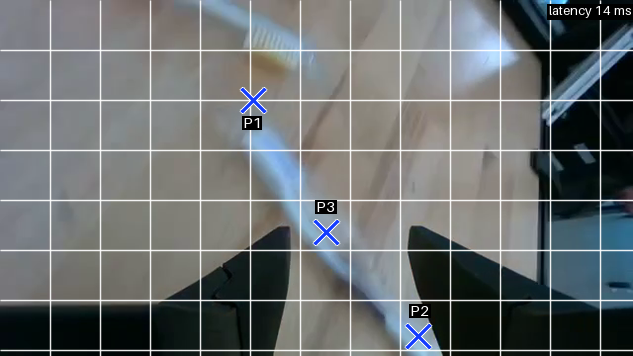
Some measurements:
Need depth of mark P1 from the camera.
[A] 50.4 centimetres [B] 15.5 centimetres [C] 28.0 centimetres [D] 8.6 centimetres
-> B
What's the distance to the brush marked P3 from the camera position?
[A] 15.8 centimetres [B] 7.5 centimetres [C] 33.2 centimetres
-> A
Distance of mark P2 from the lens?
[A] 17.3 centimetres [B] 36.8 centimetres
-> A
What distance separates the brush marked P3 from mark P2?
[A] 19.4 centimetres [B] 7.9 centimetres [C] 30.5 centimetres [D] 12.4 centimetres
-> B
